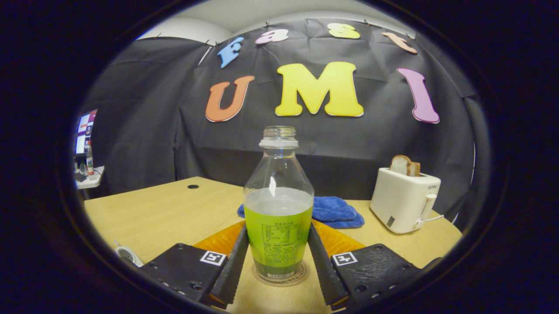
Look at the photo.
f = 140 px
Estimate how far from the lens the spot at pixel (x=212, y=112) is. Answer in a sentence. The spot at pixel (x=212, y=112) is at a depth of 731 mm.
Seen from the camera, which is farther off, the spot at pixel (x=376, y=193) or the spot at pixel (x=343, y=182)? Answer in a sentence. Between the spot at pixel (x=376, y=193) and the spot at pixel (x=343, y=182), the one lying at greater depth is the spot at pixel (x=343, y=182).
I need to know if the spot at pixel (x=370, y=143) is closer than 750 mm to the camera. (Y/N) Y
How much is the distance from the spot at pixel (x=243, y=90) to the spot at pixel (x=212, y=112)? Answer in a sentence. A straight line from the spot at pixel (x=243, y=90) to the spot at pixel (x=212, y=112) would be 255 mm long.
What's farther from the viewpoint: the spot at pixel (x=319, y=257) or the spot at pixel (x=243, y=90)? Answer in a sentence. Comparing the spot at pixel (x=243, y=90) and the spot at pixel (x=319, y=257), the more distant object is the spot at pixel (x=243, y=90).
